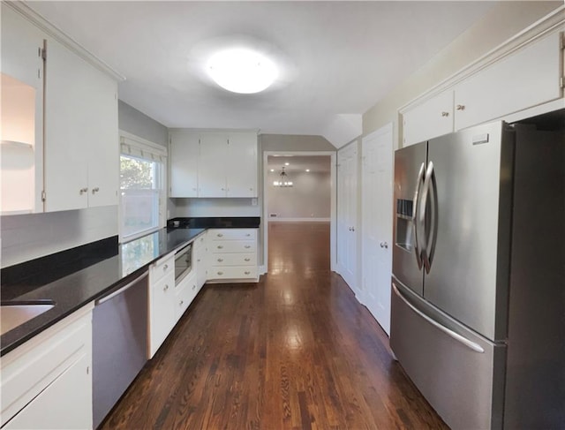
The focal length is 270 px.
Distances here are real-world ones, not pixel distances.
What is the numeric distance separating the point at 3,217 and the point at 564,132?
2.92 metres

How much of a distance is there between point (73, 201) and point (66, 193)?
0.23 ft

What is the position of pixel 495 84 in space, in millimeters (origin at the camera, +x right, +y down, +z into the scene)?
(1136, -696, 1423)

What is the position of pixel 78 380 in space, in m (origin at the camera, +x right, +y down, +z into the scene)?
(-0.99, 0.80, 1.29)

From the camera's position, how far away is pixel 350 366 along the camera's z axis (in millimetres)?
2154

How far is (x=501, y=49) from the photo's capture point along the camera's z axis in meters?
1.37

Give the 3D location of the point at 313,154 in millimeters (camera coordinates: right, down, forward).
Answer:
(547, -1048, 4660)

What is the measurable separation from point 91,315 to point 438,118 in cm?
247

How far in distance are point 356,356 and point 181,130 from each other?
12.3 ft

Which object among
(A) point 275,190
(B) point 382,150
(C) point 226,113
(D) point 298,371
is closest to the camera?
(D) point 298,371

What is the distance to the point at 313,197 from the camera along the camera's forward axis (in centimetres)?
1268

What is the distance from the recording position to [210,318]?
299cm

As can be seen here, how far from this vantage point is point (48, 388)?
112 cm

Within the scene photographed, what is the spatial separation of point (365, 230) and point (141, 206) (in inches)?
110

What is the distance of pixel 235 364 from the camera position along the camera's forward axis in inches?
86.0

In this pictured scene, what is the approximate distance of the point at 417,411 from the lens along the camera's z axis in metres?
1.72

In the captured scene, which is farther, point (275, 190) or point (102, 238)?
point (275, 190)

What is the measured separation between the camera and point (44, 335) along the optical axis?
1.09 meters

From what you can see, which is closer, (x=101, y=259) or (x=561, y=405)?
(x=561, y=405)

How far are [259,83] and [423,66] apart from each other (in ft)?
4.11

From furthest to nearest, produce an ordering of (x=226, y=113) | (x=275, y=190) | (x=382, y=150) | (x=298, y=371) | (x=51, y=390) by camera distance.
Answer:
1. (x=275, y=190)
2. (x=226, y=113)
3. (x=382, y=150)
4. (x=298, y=371)
5. (x=51, y=390)

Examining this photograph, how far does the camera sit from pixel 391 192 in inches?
101

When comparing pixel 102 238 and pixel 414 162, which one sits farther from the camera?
pixel 102 238
